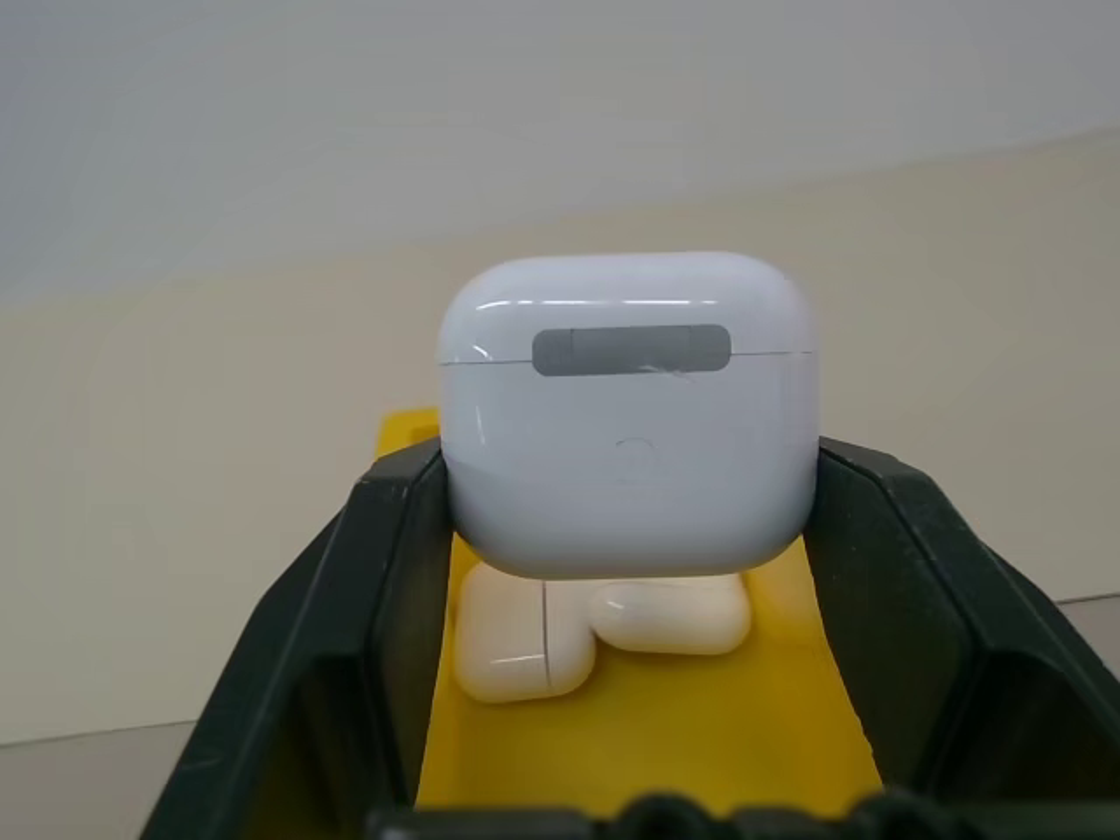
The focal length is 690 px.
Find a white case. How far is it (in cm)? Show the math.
Pixel: (629, 412)
Edges: (441, 422), (818, 410)
Apparent size = √((818 − 441)² + (422 − 410)²) = 377 px
True size ≈ 4.8 cm
Distance = focal length × true size / apparent size = 690 × 4.8 / 377 = 8.8 cm
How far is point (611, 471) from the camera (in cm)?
8.5
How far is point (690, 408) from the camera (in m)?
0.085
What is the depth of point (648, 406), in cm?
8.5
